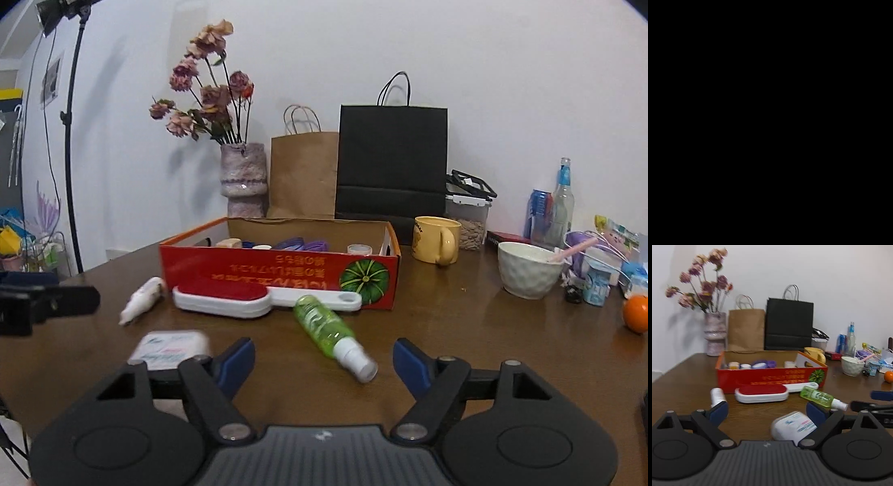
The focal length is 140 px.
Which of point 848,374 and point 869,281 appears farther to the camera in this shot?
point 869,281

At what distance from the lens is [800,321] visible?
2.309 feet

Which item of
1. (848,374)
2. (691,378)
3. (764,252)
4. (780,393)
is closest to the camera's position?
(780,393)

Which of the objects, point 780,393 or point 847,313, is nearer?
point 780,393

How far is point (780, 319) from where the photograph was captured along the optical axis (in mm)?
694

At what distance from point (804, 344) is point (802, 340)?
20 millimetres

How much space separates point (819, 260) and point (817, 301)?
12.43 inches

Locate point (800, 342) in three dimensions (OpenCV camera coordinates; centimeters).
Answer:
(15.2, -12.8, 73.3)

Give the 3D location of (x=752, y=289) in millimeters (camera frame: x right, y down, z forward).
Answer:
(-114, -449, 724)

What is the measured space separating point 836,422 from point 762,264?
0.890 meters

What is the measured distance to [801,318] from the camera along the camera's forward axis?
69.9 cm

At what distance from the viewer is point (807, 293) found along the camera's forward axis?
0.763 m

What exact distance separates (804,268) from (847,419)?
0.918 m

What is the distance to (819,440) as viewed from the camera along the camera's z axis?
0.061 m

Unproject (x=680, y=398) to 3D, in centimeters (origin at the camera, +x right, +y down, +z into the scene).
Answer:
(-24.1, 8.6, 29.9)

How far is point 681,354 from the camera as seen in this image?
2.591 feet

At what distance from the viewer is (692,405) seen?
281 millimetres

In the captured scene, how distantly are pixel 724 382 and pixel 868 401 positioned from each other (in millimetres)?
425

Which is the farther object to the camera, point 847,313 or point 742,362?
point 847,313

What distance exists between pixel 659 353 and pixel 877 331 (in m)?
1.702

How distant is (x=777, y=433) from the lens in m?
0.196

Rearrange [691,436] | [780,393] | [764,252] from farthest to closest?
[764,252] > [780,393] > [691,436]

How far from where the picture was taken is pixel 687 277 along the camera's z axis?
1.608 ft
